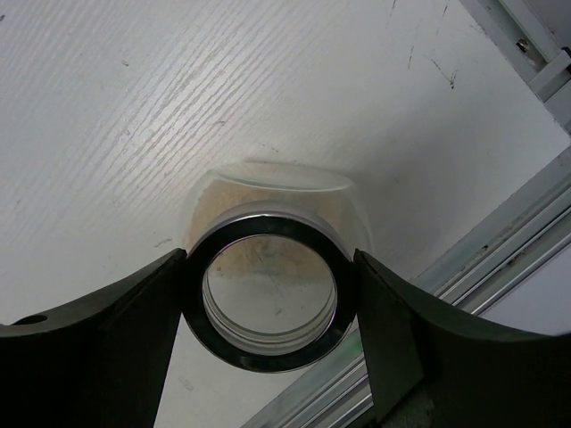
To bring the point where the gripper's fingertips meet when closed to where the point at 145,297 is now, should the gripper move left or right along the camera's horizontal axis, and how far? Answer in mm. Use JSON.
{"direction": "left", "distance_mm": 35}

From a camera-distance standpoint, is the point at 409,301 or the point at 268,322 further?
the point at 268,322

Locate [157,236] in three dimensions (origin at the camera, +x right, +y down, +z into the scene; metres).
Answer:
(-0.087, 0.012, 0.235)

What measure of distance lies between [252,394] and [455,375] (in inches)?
9.43

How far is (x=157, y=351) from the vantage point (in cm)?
11.2

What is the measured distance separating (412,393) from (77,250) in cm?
23.5

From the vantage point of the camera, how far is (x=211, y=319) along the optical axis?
0.435 feet

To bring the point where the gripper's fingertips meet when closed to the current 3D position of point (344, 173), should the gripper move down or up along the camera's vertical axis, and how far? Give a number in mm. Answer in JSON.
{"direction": "up", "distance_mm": 46}

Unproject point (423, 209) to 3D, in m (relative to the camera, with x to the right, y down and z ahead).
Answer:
(0.090, -0.007, 0.229)

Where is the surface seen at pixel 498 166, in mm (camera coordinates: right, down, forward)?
(136, -34, 221)

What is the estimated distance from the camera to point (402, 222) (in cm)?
23.1

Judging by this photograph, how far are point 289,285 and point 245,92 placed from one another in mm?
129

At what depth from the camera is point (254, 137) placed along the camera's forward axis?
0.218m

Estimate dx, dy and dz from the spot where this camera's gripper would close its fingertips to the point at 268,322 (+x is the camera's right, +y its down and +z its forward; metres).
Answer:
(-0.006, 0.056, 0.098)

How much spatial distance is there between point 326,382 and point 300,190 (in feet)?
0.536

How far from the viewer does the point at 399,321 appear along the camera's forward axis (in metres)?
0.090

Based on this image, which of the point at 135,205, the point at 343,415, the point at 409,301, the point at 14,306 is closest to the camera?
the point at 409,301

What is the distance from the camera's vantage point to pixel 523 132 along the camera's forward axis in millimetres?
216

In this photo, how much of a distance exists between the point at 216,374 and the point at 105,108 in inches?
7.91

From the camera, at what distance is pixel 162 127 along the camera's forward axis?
0.217 meters

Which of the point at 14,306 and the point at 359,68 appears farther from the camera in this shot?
the point at 14,306

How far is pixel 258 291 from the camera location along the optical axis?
0.241 m

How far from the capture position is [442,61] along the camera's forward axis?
20.6 cm

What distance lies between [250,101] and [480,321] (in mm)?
178

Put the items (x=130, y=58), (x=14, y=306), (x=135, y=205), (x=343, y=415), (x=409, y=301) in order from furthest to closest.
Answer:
(x=343, y=415), (x=14, y=306), (x=135, y=205), (x=130, y=58), (x=409, y=301)

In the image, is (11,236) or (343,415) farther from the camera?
(343,415)

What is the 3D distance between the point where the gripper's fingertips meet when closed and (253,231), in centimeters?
2.8
